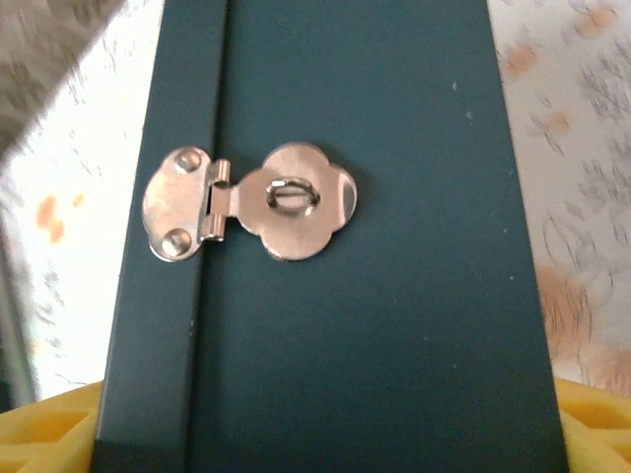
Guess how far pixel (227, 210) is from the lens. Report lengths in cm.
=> About 7.0 cm
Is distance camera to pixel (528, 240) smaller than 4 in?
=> Yes
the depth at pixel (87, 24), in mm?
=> About 486 mm
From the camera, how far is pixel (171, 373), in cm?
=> About 6.2 cm
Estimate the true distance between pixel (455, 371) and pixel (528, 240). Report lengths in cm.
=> About 2.7 cm
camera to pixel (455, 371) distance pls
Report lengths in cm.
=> About 6.1 cm
